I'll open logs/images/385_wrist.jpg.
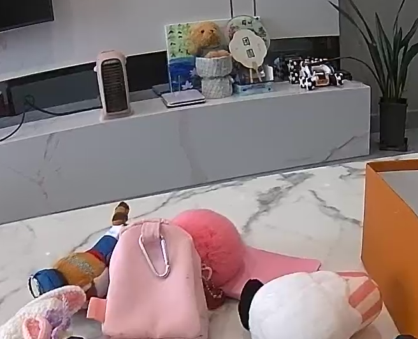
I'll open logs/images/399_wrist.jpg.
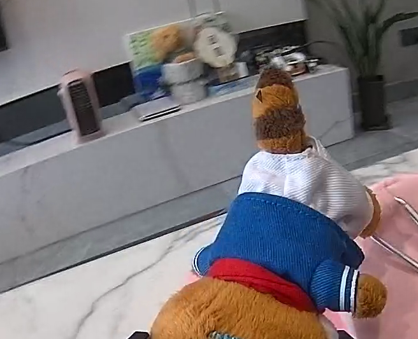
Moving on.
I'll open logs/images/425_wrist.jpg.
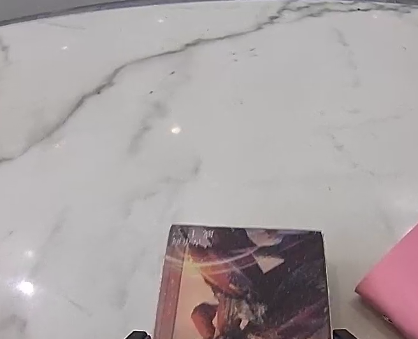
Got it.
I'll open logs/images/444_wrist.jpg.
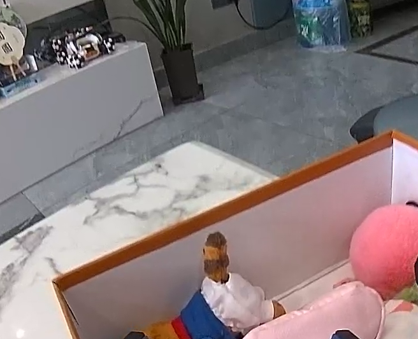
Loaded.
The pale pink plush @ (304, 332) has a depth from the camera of 24 centimeters.
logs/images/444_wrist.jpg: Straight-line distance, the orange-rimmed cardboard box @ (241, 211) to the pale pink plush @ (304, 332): 12 centimeters.
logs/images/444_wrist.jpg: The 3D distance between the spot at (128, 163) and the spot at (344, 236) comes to 127 centimeters.
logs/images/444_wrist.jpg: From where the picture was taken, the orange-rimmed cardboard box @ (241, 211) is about 34 centimeters away.
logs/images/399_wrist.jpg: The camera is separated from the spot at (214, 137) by 175 centimeters.
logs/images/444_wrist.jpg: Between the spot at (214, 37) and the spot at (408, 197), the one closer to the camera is the spot at (408, 197).
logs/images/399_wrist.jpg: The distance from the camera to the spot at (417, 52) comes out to 230 centimeters.
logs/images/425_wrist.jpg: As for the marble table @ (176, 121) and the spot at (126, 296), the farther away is the marble table @ (176, 121).
